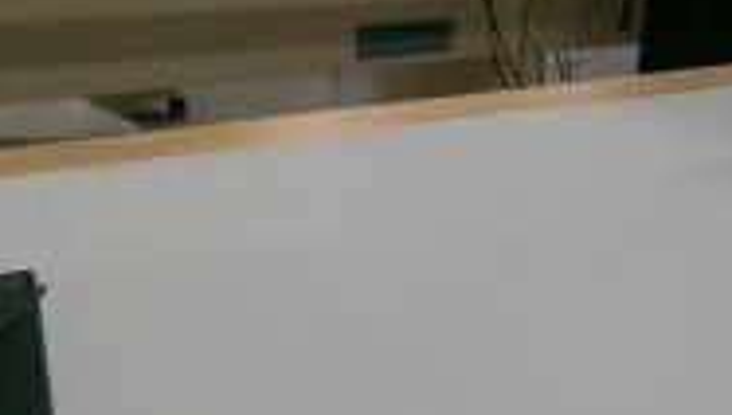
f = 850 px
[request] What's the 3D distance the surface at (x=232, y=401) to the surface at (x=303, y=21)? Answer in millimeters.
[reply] approx 1349 millimeters
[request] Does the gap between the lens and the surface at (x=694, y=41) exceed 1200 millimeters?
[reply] yes
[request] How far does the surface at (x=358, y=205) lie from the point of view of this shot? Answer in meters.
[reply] About 0.40 meters.
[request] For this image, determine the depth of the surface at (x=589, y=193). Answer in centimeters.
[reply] Approximately 42 centimeters.
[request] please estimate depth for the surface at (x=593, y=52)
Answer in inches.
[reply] Its depth is about 72 inches.
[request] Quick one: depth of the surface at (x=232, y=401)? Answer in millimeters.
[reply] 262 millimeters or so.
